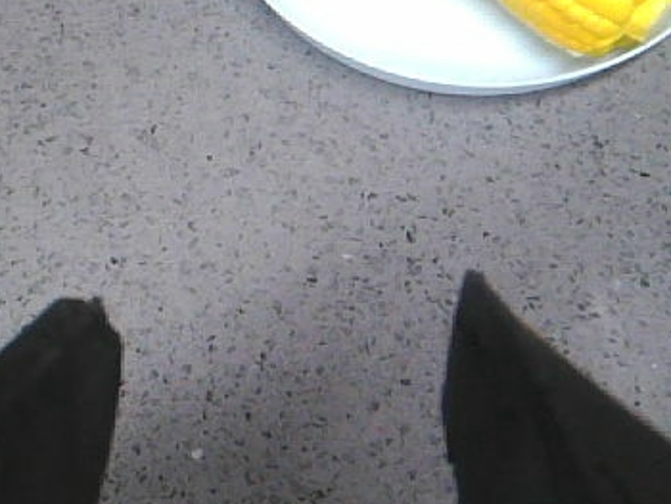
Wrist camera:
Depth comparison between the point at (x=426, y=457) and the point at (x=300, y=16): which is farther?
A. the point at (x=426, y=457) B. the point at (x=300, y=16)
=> B
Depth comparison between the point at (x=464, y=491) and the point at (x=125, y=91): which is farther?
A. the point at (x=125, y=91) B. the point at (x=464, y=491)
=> A
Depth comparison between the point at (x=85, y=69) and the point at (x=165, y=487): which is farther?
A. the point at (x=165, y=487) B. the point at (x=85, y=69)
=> B
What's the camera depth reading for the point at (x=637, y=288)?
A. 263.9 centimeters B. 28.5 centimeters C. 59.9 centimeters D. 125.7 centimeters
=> B
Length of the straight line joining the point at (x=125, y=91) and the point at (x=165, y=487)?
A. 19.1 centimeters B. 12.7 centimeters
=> B
